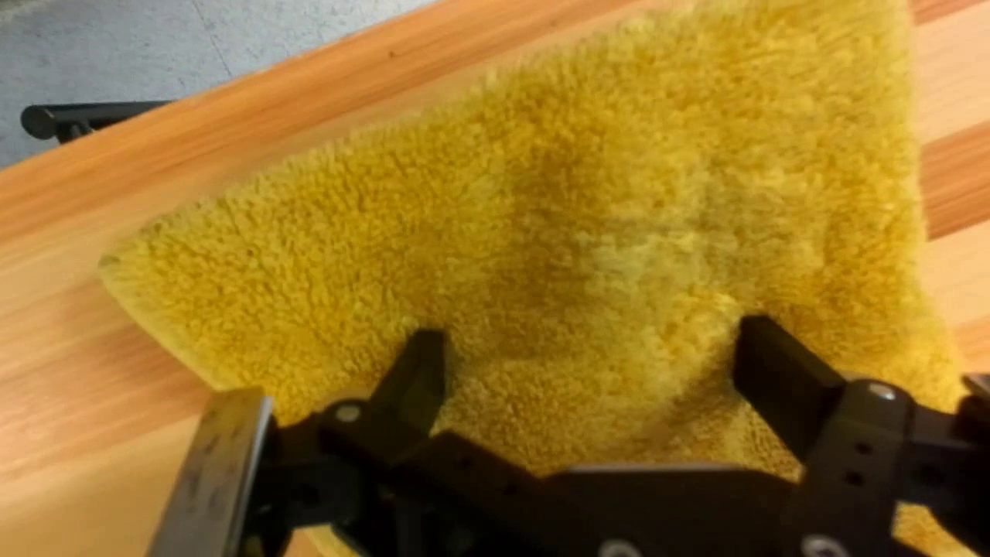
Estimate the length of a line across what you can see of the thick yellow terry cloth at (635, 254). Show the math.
Real size ≈ 19.6 cm
Endpoints: (139, 323), (920, 215)
Apparent size = √((920 - 139)² + (323 - 215)²) = 788 px
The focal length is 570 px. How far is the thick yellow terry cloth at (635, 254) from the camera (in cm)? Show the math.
Depth = focal length · real size / apparent size = 570 · 19.6 / 788 = 14.2 cm
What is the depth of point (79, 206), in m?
0.142
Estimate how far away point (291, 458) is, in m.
0.095
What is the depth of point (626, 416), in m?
0.153
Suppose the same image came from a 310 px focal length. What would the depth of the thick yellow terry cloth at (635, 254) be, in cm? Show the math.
Depth = focal length · real size / apparent size = 310 · 19.6 / 788 = 7.7 cm
